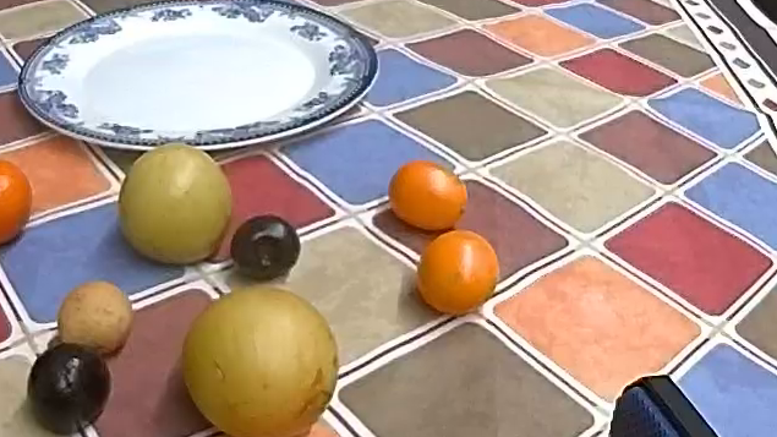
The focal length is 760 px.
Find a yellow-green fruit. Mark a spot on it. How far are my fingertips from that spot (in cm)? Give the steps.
Where the fingertips would meet: at (308, 365), depth ≈ 12.9 cm
Yellow-green fruit: at (260, 365), depth ≈ 21.3 cm
Ahead = object depth - fingertip depth = 21.3 - 12.9 = 8.4 cm
Right of the fingertips ≈ -1.3 cm
Down from the fingertips ≈ 2.4 cm
Distance = sqrt(ahead^2 + right^2 + down^2) = sqrt(8.4^2 + (-1.3)^2 + 2.4^2) = 8.8 cm
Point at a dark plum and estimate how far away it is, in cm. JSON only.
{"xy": [69, 387], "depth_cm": 22.4}
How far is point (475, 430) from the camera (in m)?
0.237
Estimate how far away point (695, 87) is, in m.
0.477
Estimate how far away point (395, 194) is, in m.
0.330
